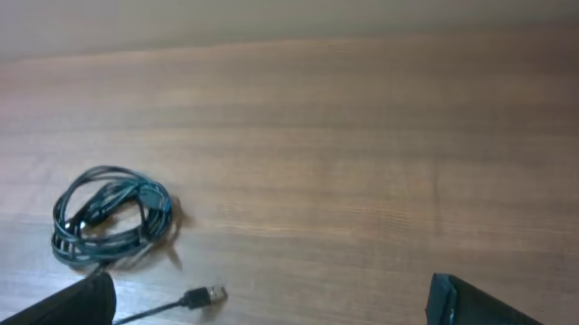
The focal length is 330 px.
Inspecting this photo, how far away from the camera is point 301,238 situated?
0.293 meters

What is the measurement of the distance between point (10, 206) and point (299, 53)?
17.22 inches

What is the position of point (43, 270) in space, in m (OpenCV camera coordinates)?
(-0.232, 0.102, 0.298)

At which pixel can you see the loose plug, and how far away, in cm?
(209, 294), 26.3 cm

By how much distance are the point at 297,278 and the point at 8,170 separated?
0.406 metres

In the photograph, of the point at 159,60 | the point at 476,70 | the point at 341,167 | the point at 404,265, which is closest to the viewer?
the point at 404,265

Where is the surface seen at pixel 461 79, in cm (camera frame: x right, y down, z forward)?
(22.0, -10.6, 43.2)

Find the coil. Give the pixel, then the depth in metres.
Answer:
(111, 214), 0.337 metres

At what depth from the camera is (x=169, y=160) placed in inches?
15.22

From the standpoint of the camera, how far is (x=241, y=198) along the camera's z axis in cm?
33.4

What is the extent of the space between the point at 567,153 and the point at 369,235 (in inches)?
8.47

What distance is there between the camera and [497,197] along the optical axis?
0.301m

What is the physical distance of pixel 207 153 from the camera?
0.388 metres

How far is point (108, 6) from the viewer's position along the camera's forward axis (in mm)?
570

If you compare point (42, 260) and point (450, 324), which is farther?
point (42, 260)

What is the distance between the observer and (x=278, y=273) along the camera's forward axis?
27.2cm

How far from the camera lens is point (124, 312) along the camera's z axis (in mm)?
262

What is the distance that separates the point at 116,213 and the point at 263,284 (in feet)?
0.594

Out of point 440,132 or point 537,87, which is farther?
point 537,87
